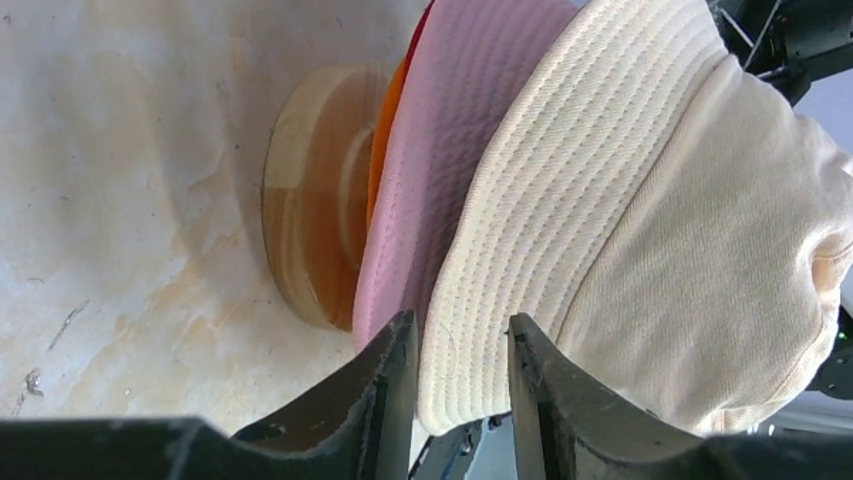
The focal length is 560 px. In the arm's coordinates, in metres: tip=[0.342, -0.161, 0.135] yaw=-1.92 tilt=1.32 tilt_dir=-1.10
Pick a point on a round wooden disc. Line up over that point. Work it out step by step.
Round wooden disc: at (304, 196)
Where the gripper would land: (131, 299)
Error right in the image ≈ 0.076 m
Error up in the image ≈ 0.037 m
Image right, in the arm's axes = (cos(yaw), sin(yaw)) = (cos(-1.92), sin(-1.92)) = (-0.342, -0.940)
Image up, in the arm's axes = (-sin(yaw), cos(yaw)) = (0.940, -0.342)
Move = error right × image right + error up × image up = 0.076 × (-0.342, -0.940) + 0.037 × (0.940, -0.342) = (0.009, -0.084) m
New position = tip + move = (0.342, -0.161) + (0.009, -0.084) = (0.351, -0.245) m
Length of the move = √(0.009² + (-0.084)²) = 0.084 m
Lined up already (within 0.02 m)? 0.084 ≥ 0.02, so no
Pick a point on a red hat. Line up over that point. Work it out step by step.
Red hat: at (424, 24)
Where the gripper would land: (131, 299)
Error right in the image ≈ 0.053 m
Error up in the image ≈ 0.098 m
Image right, in the arm's axes = (cos(yaw), sin(yaw)) = (cos(-1.92), sin(-1.92)) = (-0.342, -0.940)
Image up, in the arm's axes = (-sin(yaw), cos(yaw)) = (0.940, -0.342)
Move = error right × image right + error up × image up = 0.053 × (-0.342, -0.940) + 0.098 × (0.940, -0.342) = (0.074, -0.083) m
New position = tip + move = (0.342, -0.161) + (0.074, -0.083) = (0.416, -0.244) m
Length of the move = √(0.074² + (-0.083)²) = 0.111 m
Lined up already (within 0.02 m)? 0.111 ≥ 0.02, so no
